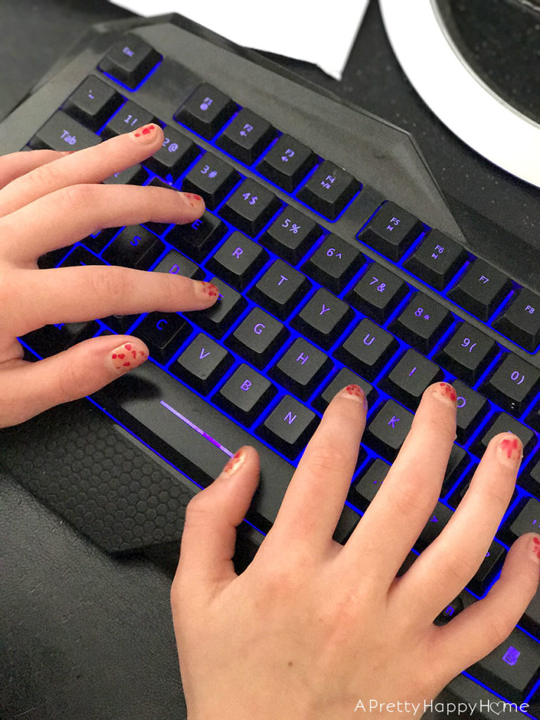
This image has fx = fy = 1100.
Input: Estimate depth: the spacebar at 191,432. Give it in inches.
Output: 14.7
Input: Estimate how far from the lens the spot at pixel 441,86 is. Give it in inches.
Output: 16.3
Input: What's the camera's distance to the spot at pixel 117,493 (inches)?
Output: 14.9
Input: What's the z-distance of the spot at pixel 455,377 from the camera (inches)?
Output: 14.5
